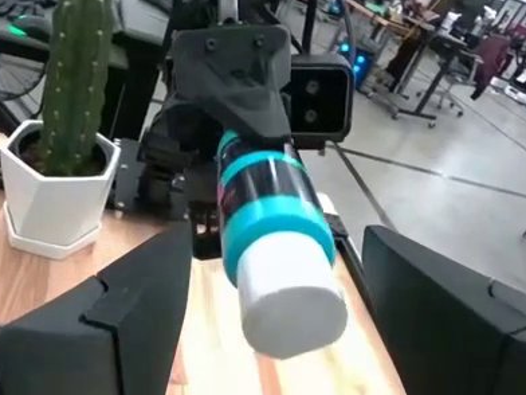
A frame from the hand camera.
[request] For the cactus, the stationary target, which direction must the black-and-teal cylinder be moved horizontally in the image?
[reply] Left.
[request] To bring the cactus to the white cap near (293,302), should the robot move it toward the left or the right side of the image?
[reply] Right.
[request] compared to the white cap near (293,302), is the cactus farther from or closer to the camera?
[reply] Farther.
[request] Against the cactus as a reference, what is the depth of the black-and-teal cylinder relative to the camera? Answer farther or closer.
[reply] Closer.
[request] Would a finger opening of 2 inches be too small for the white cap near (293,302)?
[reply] No.
